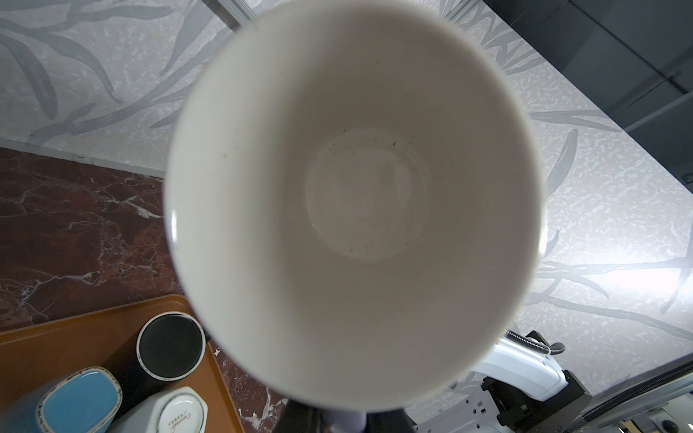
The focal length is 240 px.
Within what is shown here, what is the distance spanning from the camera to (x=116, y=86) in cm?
42.4

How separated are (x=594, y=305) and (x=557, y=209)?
9.63 inches

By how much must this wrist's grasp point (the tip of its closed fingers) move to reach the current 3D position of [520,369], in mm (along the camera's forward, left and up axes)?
(228, -233, -140)

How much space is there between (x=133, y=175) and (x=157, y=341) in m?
0.389

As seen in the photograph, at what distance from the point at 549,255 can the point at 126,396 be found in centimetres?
90.3

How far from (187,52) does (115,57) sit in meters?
0.106

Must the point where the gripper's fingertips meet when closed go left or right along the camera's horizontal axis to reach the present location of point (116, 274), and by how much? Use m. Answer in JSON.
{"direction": "left", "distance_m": 0.363}

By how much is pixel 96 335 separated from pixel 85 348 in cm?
1.8

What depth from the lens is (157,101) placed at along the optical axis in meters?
0.483

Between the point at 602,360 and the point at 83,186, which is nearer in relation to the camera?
the point at 83,186

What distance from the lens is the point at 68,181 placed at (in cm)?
41.0

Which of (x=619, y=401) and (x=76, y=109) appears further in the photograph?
(x=619, y=401)

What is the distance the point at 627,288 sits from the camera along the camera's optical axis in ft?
1.993

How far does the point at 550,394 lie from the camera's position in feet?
1.111

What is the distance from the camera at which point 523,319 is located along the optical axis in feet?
2.235

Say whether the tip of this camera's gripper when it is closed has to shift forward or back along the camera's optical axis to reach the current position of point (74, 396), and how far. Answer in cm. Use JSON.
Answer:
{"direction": "forward", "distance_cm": 11.7}

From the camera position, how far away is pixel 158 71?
44.5cm

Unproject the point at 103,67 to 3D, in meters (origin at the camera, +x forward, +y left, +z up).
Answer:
(0.395, 0.394, 0.226)

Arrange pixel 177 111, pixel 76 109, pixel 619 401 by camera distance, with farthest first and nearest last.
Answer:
pixel 619 401
pixel 177 111
pixel 76 109

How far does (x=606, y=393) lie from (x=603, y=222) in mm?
400

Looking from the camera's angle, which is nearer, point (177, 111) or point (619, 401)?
point (177, 111)

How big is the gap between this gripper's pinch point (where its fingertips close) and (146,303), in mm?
439

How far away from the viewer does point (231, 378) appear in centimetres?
43.6

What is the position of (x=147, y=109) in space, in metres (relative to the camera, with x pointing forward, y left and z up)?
(0.482, 0.394, 0.198)

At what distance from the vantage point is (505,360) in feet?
1.030

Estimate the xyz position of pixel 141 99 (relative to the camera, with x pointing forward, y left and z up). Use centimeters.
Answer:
(46.5, 39.0, 20.8)

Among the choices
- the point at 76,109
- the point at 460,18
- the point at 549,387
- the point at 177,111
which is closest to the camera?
the point at 549,387
